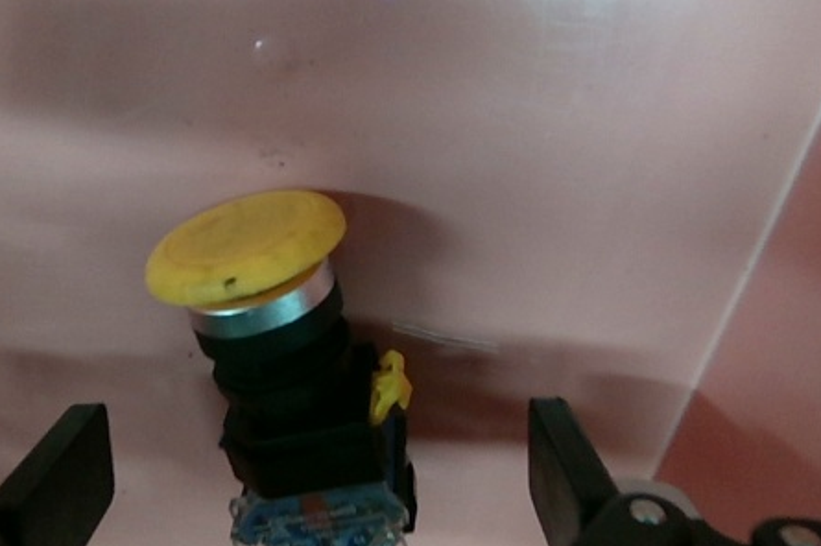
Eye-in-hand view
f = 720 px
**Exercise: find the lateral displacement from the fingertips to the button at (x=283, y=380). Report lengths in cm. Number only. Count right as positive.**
-0.6

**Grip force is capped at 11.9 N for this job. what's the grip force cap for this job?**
11.9 N

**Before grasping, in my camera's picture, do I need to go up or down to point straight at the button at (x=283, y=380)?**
up

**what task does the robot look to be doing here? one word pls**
Grasping

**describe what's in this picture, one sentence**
A push button with a yellow mushroom cap, metal collar and black body lies on a pale pinkish surface between two dark gripper fingers.

